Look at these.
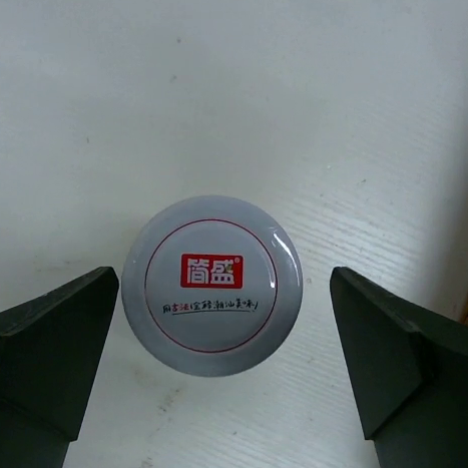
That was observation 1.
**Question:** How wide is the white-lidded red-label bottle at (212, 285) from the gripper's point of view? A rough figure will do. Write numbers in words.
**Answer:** sixty-one millimetres

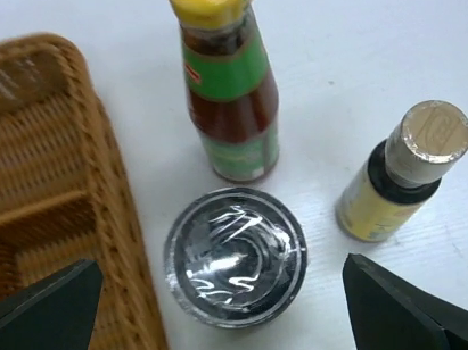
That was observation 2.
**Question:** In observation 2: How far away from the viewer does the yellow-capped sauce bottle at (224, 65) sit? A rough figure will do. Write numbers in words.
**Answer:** one hundred ninety-three millimetres

